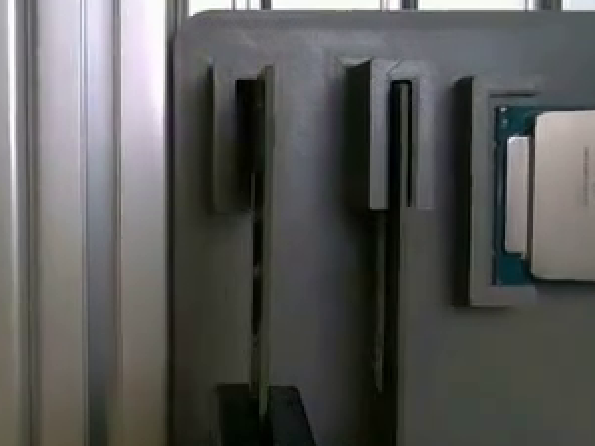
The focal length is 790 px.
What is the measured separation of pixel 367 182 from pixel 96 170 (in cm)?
7.3

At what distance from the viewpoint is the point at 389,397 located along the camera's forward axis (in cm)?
20.0

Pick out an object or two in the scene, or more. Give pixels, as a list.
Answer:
- ram [265, 275]

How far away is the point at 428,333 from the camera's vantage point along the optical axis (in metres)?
0.21

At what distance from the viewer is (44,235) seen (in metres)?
0.20

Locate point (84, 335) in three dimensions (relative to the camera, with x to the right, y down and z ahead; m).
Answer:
(-0.058, 0.031, 0.208)

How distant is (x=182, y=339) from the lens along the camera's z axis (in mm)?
208

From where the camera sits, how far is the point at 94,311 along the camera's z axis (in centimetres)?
20.8

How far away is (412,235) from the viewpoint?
0.690ft

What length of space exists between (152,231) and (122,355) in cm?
3.4

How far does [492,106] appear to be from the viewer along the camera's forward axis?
20.1 cm

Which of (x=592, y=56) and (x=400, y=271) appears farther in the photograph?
(x=592, y=56)

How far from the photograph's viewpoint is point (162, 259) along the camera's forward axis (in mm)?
207

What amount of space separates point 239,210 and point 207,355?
40mm

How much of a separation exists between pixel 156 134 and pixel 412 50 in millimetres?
70

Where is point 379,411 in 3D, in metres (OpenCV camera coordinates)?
(0.021, 0.049, 0.211)

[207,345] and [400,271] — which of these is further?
[207,345]
